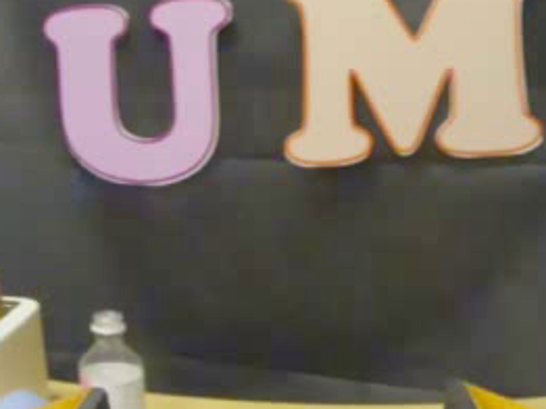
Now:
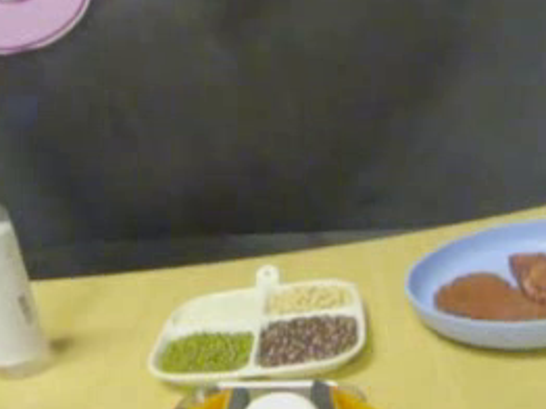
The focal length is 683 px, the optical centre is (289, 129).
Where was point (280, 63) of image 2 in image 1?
[368, 241]
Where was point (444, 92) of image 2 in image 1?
[502, 286]
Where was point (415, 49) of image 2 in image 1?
[486, 246]
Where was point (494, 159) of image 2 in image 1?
[531, 347]
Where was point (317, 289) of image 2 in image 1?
out of view
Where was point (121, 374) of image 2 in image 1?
out of view
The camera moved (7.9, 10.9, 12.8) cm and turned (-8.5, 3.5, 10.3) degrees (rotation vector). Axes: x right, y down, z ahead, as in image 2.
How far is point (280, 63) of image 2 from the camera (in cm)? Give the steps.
Same point in image 1: (368, 241)
Lens distortion: too large to triangulate
Depth ≈ 79.4 cm
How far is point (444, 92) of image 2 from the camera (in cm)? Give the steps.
Same point in image 1: (502, 286)
Lens distortion: too large to triangulate
Depth ≈ 76.9 cm
